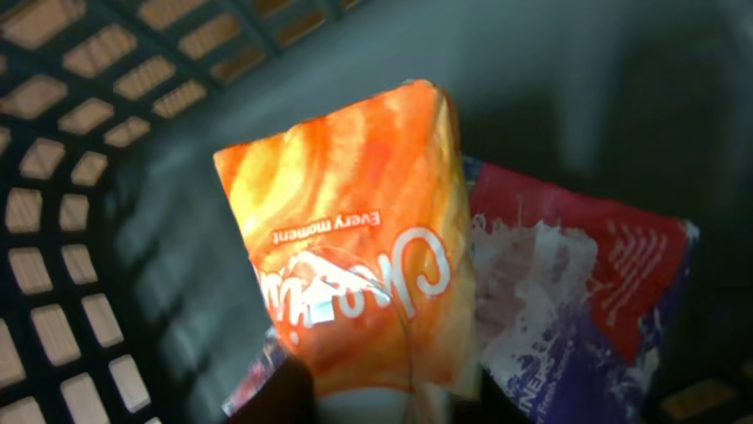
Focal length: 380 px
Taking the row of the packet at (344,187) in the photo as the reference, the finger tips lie below it.
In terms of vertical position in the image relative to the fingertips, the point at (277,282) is further up.
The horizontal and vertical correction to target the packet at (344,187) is 0.6 cm left and 4.4 cm up.
